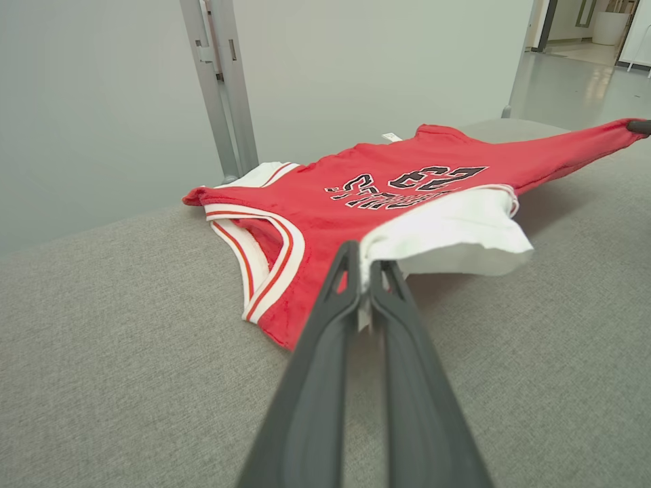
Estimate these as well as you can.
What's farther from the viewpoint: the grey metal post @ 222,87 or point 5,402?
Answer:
I think the grey metal post @ 222,87.
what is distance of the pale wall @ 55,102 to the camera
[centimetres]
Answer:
The depth is 54 cm.
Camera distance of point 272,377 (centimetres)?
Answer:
The camera is 22 cm from point 272,377.
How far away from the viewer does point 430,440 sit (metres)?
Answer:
Roughly 0.06 m from the viewpoint.
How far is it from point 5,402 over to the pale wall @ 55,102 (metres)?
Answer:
Looks like 0.51 m.
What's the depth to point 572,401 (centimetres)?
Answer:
About 20 cm.
